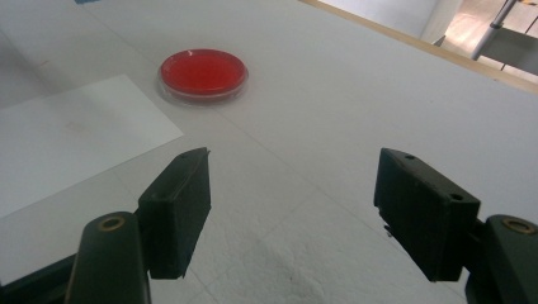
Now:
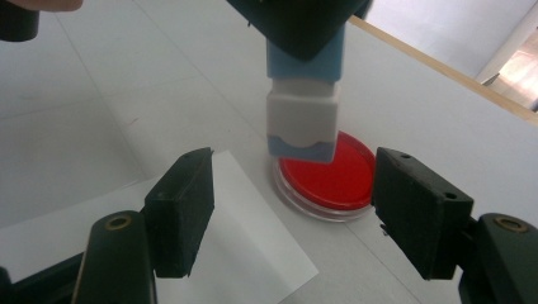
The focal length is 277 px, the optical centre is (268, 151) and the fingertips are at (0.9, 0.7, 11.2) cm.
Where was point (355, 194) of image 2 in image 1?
[228, 79]
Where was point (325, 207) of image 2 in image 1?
[200, 94]
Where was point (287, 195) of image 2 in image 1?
[169, 95]
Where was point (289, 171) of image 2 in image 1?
[169, 77]
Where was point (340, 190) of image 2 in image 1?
[214, 80]
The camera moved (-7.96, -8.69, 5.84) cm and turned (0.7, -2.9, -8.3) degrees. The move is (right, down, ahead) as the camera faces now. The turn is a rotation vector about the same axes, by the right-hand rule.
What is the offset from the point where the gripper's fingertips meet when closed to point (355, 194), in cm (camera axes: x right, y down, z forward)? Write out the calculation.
In image 1: (228, 79)
Lens distortion: small
With the camera's turn undone = (228, 79) rotated by (-0.7, 2.9, 8.3) degrees = (253, 79)
Parallax in y = 79 - 194 = -115 px
Pixels from centre = 79 - 151 = -72 px
Depth = (focal length * move down - pixels from centre * move ahead) / parallax = (277 * (-8.69) - (-72) * 5.84) / (-115) = (-2407.13 - (-420.48)) / (-115) = -1986.65 / (-115) = 17.3 cm
Right of the camera = (x - centre x) * depth / focal length = (355 - 268) * 17.3 / 277 = 5.4 cm
Down from the camera = (y - centre y) * depth / focal length = (194 - 151) * 17.3 / 277 = 2.7 cm
Offset = (right, down, depth) - fingertips = (5.4, 2.7, 17.3) - (0.9, 0.7, 11.2) = (4.5, 2.0, 6.1) cm
If I closed now, would that point be between the fingertips? no
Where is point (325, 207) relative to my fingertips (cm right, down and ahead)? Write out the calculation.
In image 1: (200, 94)
Lens distortion: small
With the camera's turn undone = (200, 94) rotated by (-0.7, 2.9, 8.3) degrees = (223, 90)
Parallax in y = 90 - 207 = -117 px
Pixels from centre = 90 - 151 = -61 px
Depth = (focal length * move down - pixels from centre * move ahead) / parallax = (277 * (-8.69) - (-61) * 5.84) / (-117) = (-2407.13 - (-356.24)) / (-117) = -2050.89 / (-117) = 17.5 cm
Right of the camera = (x - centre x) * depth / focal length = (325 - 268) * 17.5 / 277 = 3.6 cm
Down from the camera = (y - centre y) * depth / focal length = (207 - 151) * 17.5 / 277 = 3.5 cm
Offset = (right, down, depth) - fingertips = (3.6, 3.5, 17.5) - (0.9, 0.7, 11.2) = (2.7, 2.8, 6.3) cm
If I closed now, would that point be between the fingertips? no
